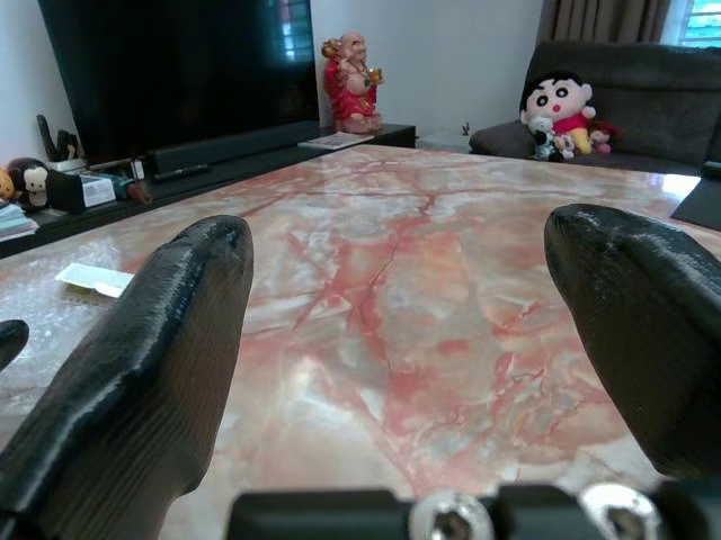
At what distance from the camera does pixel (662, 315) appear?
From the lens, pixel (662, 315) is about 6.5 cm away.
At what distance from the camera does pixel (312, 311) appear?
From the lens, pixel (312, 311) is about 39.7 cm away.
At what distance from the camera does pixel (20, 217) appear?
From the lens, pixel (20, 217) is about 106.5 cm away.
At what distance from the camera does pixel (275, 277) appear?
From the lens, pixel (275, 277) is about 45.9 cm away.
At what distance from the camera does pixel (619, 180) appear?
From the lens, pixel (619, 180) is about 71.4 cm away.
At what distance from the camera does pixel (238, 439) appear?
From the lens, pixel (238, 439) is about 27.0 cm away.
